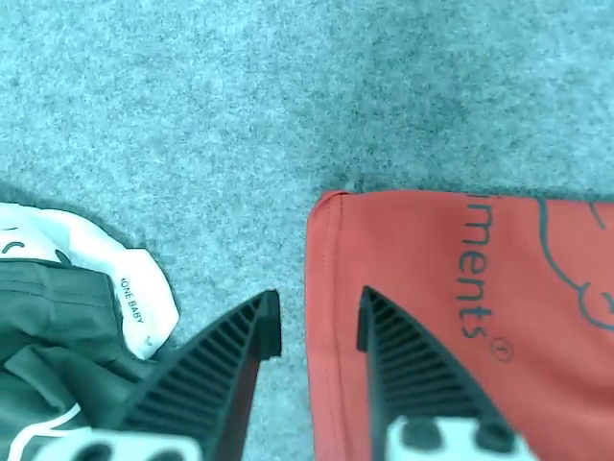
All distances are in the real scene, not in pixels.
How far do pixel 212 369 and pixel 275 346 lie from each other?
0.090 ft

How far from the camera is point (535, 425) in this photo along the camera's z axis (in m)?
0.202

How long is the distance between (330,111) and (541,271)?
12.8 cm

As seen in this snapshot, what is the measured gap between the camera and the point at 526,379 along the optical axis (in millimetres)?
203

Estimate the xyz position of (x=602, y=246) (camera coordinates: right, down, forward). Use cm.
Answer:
(13.7, 0.7, 20.2)

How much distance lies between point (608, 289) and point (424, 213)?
9.1 centimetres

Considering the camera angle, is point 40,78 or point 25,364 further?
point 40,78

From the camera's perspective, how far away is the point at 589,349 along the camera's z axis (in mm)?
202

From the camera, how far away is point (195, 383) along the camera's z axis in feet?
0.297

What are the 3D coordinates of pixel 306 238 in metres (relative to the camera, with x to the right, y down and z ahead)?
(0.000, 0.003, 0.225)

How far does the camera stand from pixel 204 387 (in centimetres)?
9.0

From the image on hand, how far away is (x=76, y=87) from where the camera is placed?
22.8cm

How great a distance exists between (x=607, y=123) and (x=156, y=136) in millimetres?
229

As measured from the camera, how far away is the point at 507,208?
205mm

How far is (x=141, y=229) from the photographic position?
23.0 cm

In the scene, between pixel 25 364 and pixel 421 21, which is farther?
pixel 421 21

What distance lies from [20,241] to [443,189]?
211 millimetres

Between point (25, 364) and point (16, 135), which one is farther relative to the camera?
point (16, 135)

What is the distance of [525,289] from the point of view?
20.4 centimetres

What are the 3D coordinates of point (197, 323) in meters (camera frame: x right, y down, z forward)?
(-0.058, 0.049, 0.233)

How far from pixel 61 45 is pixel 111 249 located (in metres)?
0.110
